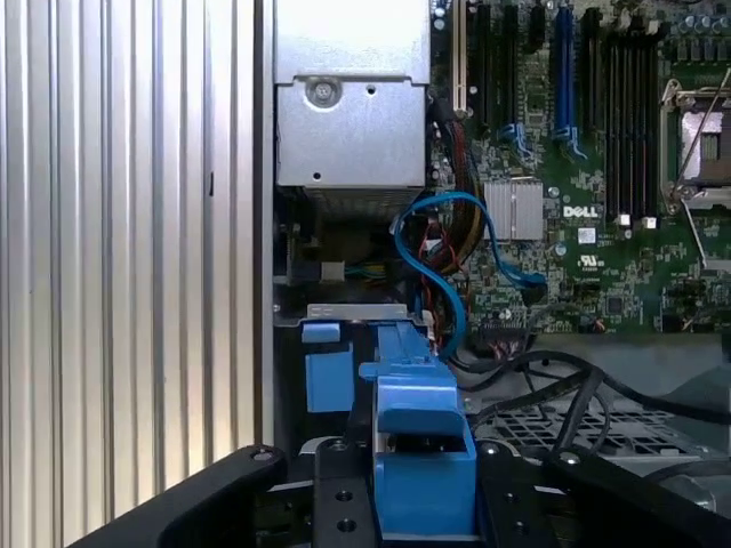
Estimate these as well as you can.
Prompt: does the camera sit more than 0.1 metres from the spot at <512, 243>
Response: Yep.

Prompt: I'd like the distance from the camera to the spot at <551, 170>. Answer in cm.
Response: 33.8 centimetres.

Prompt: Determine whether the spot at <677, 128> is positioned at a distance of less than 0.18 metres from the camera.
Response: Nope.

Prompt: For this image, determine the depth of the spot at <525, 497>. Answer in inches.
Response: 3.7 inches.

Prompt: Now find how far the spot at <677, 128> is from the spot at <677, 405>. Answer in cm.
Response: 20.7 centimetres.

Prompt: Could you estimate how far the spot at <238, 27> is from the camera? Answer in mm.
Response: 352 millimetres.

